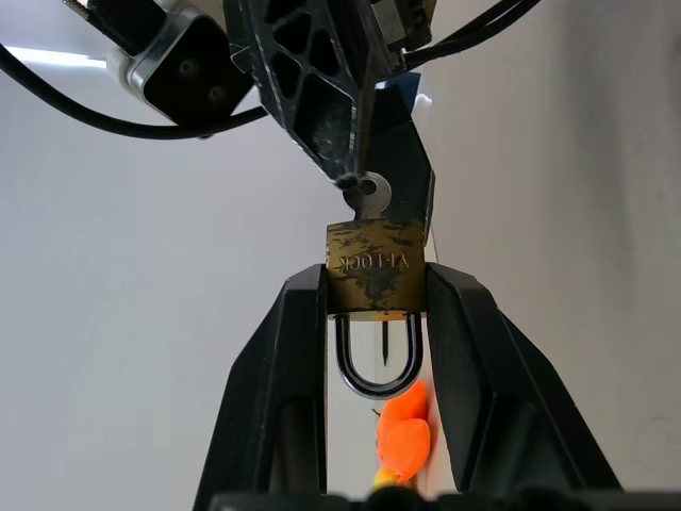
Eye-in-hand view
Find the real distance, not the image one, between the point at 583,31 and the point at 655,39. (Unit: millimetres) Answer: 60 mm.
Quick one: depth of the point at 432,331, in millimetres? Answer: 97 mm.
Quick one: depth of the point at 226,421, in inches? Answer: 2.5 in.
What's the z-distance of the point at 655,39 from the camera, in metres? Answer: 0.170 m.
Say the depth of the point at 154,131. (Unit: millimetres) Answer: 175 mm.
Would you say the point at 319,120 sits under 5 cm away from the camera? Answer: No.
